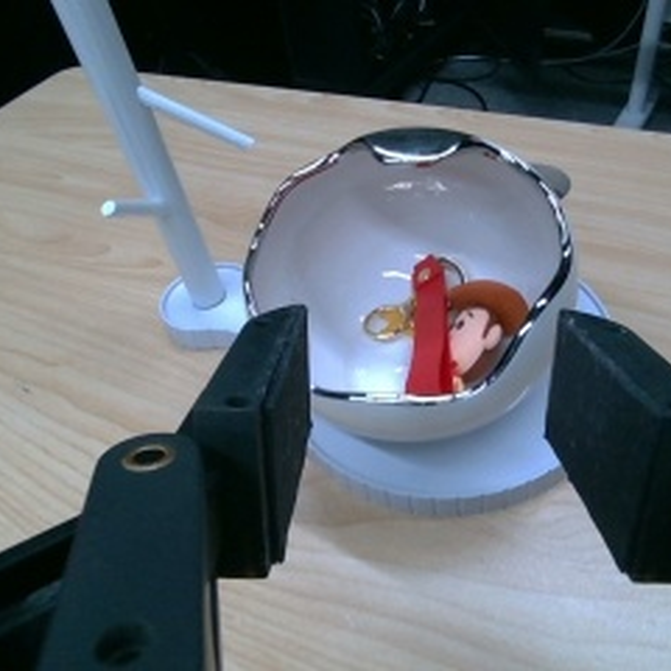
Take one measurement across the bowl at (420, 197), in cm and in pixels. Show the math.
Actual size: about 13.0 cm
Edges: (336, 152), (505, 409)
Size in pixels = sqrt((505 - 336)^2 + (409 - 152)^2) = 308 px
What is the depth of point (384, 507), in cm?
26.5
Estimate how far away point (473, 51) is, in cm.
197.9
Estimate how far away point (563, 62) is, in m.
1.93
